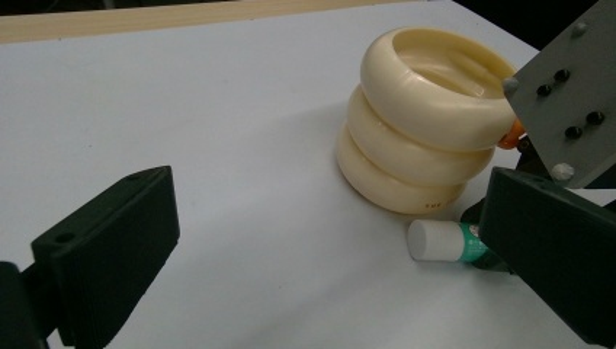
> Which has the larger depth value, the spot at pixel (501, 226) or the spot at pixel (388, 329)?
The spot at pixel (388, 329).
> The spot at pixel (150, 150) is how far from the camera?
Roughly 22.8 centimeters.
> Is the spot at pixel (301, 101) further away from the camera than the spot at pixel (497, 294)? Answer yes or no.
Yes.
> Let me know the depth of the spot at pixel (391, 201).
Roughly 21.4 centimeters.
